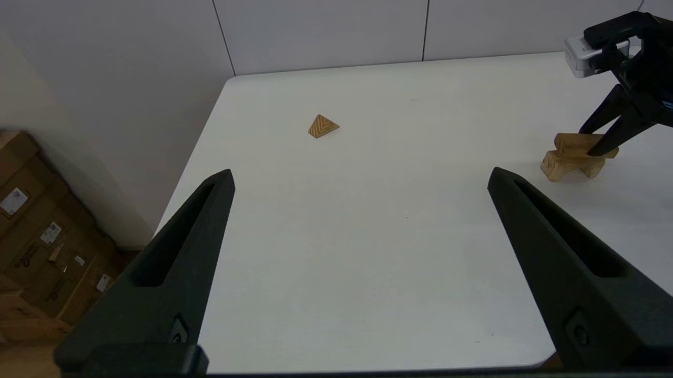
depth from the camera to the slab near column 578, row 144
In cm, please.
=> Approx. 40.9 centimetres.
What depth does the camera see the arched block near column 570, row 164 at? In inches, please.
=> Approx. 16.5 inches.
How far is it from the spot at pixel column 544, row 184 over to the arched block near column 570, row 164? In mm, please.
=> Approx. 37 millimetres.
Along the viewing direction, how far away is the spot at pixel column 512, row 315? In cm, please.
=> Approx. 32.0 centimetres.
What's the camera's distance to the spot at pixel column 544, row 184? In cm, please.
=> Approx. 43.9 centimetres.
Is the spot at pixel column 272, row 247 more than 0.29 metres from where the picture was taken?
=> Yes.
